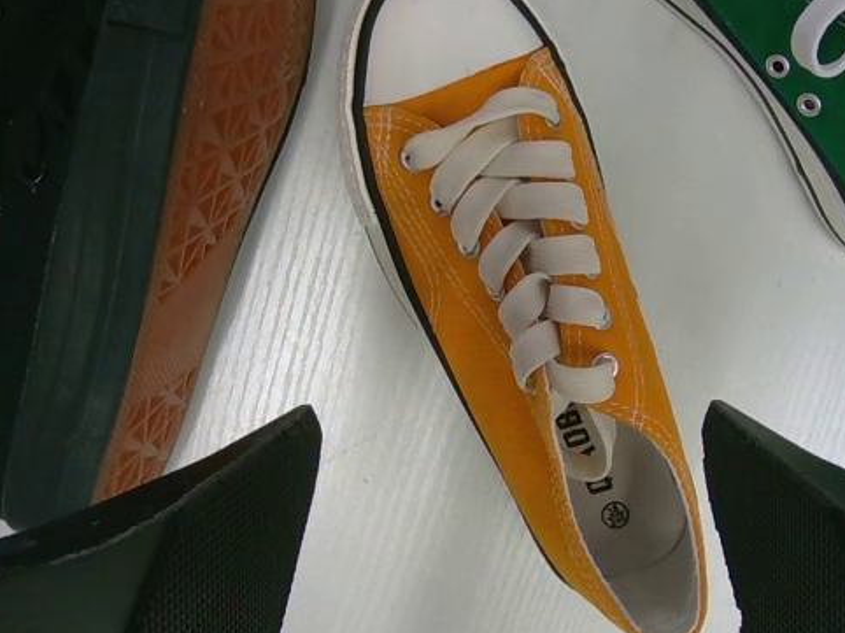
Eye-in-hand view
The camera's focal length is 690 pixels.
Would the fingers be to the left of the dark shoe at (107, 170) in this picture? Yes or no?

No

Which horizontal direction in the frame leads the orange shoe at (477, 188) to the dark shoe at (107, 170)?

left

